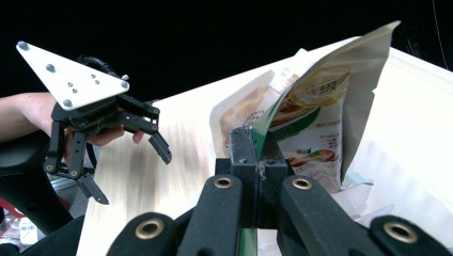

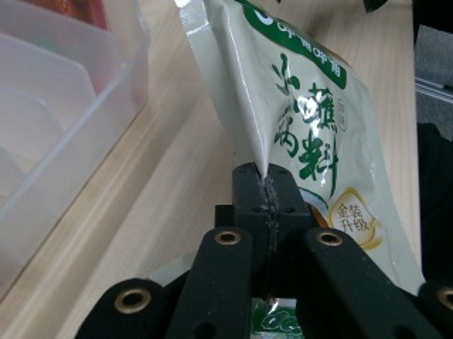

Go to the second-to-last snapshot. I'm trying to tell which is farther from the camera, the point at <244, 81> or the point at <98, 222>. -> The point at <244, 81>.
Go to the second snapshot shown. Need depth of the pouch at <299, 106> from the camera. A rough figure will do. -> 125 mm.
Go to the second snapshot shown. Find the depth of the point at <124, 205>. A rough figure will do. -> 175 mm.
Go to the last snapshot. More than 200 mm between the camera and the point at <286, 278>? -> No.
